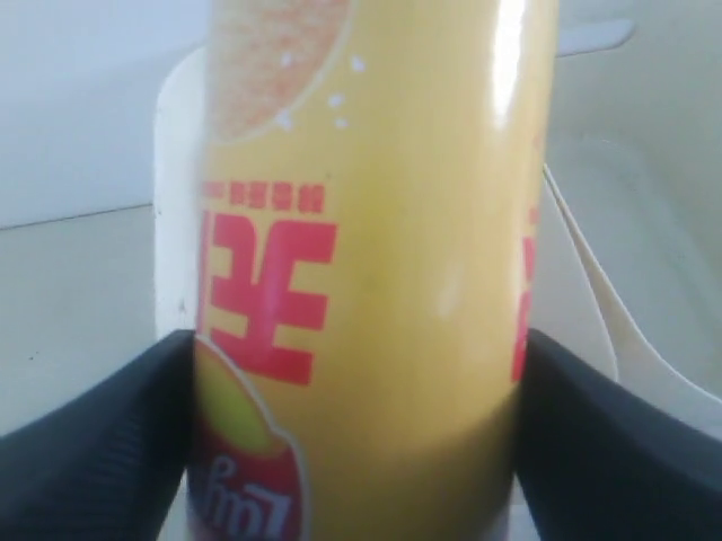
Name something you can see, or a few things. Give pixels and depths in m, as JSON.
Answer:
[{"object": "tube", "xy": [372, 282], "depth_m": 0.081}]

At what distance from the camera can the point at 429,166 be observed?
0.081 m

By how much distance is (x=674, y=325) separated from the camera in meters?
0.373

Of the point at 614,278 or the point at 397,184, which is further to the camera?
the point at 614,278

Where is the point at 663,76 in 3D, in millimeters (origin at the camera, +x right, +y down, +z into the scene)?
(187, -104, 343)

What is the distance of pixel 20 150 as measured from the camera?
1.042 feet

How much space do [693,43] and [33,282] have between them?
1.469ft

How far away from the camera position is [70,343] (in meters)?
0.375

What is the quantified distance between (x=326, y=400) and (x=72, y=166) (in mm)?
319

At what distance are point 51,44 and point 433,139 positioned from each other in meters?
0.250

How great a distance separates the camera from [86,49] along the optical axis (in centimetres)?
26.8

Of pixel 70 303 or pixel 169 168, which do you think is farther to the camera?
pixel 70 303

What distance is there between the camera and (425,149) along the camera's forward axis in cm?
8.1

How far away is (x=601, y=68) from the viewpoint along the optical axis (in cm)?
34.9

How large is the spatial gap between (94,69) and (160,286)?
0.117 meters

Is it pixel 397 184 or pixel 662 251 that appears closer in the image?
pixel 397 184

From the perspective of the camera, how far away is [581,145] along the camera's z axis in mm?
435

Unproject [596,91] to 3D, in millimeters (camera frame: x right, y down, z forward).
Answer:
(158, -102, 371)
